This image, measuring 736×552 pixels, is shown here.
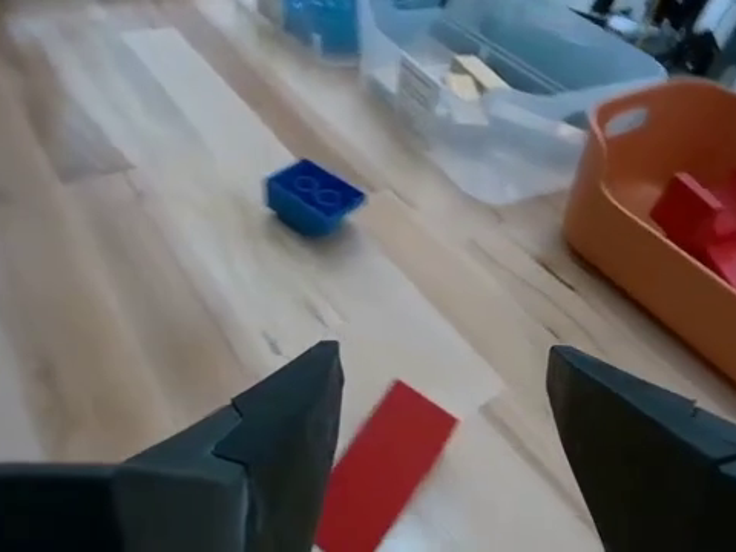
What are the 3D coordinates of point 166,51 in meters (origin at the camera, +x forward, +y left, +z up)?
(0.421, 0.164, 0.184)

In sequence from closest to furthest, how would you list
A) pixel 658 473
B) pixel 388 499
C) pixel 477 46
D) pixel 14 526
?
pixel 14 526
pixel 658 473
pixel 388 499
pixel 477 46

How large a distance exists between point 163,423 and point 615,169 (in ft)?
1.012

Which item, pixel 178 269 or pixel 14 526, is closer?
pixel 14 526

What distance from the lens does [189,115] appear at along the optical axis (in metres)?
0.359

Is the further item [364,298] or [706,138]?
[706,138]

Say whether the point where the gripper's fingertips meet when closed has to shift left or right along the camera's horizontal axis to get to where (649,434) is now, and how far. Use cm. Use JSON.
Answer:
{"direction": "right", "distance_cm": 2.0}

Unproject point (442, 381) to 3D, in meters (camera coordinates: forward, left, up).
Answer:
(0.231, -0.035, -0.049)

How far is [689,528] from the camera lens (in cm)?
5.8

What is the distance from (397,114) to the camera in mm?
374

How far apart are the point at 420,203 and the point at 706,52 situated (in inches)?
134.15

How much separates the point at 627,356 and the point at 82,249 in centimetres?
28.7

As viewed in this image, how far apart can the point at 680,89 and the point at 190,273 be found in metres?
0.320

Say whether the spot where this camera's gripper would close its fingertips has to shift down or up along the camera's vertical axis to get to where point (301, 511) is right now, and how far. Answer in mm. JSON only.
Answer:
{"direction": "down", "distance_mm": 18}

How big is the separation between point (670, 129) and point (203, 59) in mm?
362

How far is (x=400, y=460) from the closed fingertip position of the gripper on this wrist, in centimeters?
9.2

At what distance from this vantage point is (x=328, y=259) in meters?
0.277

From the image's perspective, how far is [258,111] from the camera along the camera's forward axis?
373 mm

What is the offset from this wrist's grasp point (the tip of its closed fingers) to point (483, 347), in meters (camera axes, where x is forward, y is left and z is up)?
(0.139, -0.040, -0.016)

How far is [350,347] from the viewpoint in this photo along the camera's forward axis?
23.9cm

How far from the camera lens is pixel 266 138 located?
0.351 m

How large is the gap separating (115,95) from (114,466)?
391 mm

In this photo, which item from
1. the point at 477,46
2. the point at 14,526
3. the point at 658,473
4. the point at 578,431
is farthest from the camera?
the point at 477,46

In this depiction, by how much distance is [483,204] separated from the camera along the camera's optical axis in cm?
32.6

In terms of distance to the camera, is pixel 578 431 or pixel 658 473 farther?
pixel 578 431

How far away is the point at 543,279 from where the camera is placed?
0.284 metres

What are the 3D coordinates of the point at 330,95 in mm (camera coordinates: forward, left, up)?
(402, 29, 144)
